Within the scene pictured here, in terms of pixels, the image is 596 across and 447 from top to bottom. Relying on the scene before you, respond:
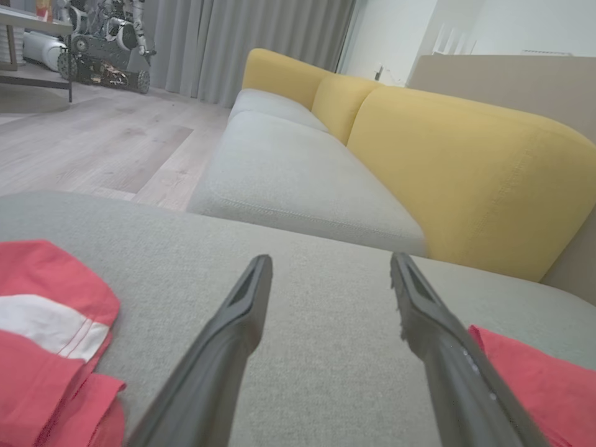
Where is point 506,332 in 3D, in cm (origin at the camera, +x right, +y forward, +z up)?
(26.3, 35.0, -13.8)

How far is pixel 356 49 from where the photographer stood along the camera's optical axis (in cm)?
285.8

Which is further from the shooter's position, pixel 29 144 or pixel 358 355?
pixel 29 144

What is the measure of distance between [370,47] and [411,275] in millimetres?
2875

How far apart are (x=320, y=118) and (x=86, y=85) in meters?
1.937

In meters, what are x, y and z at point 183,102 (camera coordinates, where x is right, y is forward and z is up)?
(-1.104, 3.104, 1.179)

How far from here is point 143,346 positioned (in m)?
0.233

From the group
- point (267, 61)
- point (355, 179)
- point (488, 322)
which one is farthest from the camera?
point (267, 61)

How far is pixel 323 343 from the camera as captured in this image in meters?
0.271

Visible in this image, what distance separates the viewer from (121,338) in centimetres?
23.5

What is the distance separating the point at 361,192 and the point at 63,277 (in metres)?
0.661

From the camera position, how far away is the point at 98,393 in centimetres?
18.2

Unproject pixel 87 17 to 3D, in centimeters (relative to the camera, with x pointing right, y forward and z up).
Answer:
(-182.3, 278.1, 179.1)

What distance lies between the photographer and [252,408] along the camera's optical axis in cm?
20.8

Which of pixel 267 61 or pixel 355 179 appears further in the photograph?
pixel 267 61

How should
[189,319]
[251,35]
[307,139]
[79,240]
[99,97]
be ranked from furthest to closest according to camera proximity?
[251,35] → [99,97] → [307,139] → [79,240] → [189,319]

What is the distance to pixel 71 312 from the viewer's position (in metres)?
0.217

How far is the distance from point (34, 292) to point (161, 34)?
3709 millimetres

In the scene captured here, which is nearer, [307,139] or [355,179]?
[355,179]

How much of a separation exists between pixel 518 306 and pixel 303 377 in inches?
15.23

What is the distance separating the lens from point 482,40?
4.696ft

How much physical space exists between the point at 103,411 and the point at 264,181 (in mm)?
548

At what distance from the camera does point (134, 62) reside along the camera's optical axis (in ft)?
9.370
